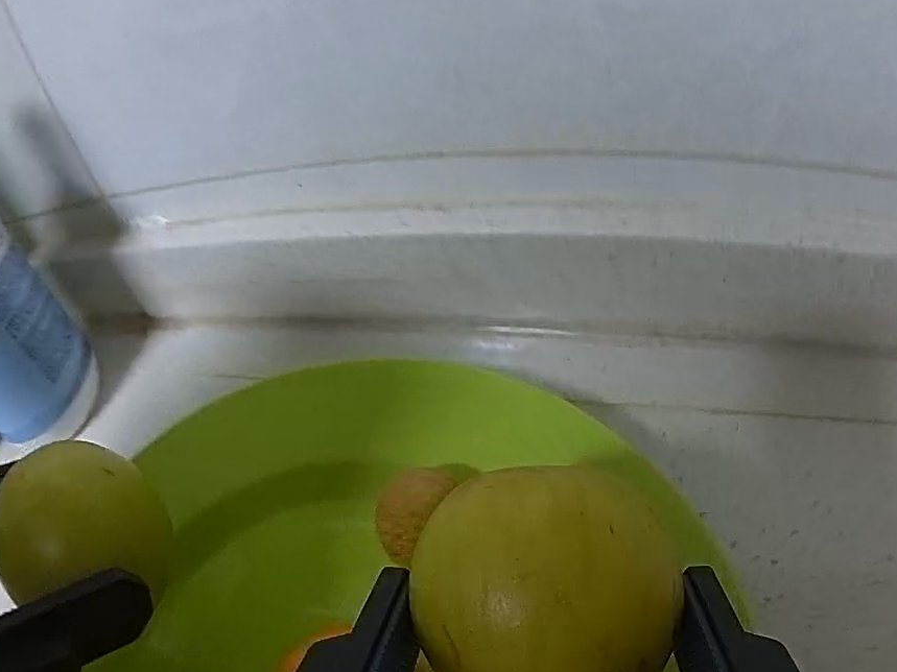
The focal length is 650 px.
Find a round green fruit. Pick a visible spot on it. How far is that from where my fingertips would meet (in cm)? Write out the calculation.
Where the fingertips would meet: at (550, 583), depth ≈ 12.9 cm
Round green fruit: at (545, 594), depth ≈ 9.6 cm
Forward = object depth − fingertip depth = 9.6 − 12.9 = -3.3 cm
Right of the fingertips ≈ -0.1 cm
Down from the fingertips ≈ -0.8 cm
Straight-line distance = √(forward² + right² + down²) = √((-3.3)² + (-0.1)² + (-0.8)²) = 3.4 cm
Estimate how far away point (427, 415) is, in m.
0.185
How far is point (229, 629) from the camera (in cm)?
16.3
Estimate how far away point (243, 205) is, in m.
0.212
